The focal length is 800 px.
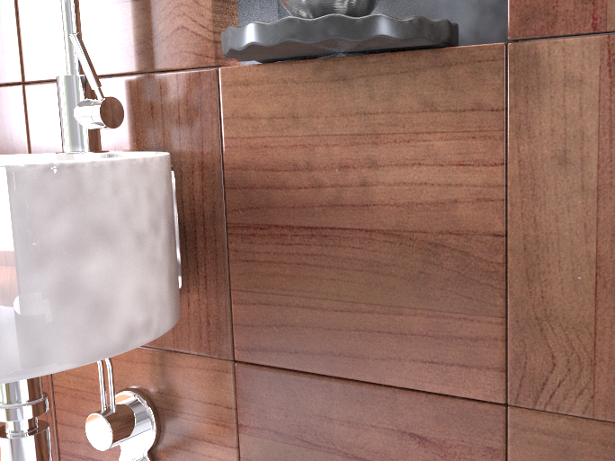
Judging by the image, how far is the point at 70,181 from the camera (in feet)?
2.10

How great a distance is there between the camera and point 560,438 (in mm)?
676

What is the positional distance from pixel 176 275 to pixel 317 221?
0.15 metres

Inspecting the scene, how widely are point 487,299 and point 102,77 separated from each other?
53 cm

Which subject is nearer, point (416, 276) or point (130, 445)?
point (416, 276)

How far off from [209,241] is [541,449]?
1.34 feet

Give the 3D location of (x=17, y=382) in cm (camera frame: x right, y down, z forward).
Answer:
(-29, 15, 82)

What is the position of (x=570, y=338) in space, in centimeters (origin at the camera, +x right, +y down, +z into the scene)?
(22, 9, 66)

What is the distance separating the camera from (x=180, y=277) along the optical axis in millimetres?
866

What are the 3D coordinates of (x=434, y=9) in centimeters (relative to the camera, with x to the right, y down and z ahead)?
(13, -23, 82)

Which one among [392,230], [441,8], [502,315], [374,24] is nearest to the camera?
[374,24]

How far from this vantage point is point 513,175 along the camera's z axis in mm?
673

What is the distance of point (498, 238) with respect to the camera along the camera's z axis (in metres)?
0.69

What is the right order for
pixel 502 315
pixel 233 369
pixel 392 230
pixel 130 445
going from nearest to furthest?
pixel 502 315 < pixel 392 230 < pixel 233 369 < pixel 130 445

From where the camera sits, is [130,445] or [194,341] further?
[130,445]

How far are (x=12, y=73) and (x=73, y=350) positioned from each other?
0.51 m

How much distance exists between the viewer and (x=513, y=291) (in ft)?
2.25

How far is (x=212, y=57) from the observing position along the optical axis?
844mm

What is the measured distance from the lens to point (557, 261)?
66cm

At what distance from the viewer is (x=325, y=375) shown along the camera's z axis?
0.82 m

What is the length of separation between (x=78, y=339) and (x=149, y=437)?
0.35 m

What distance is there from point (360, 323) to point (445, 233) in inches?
5.2

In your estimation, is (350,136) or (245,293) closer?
(350,136)
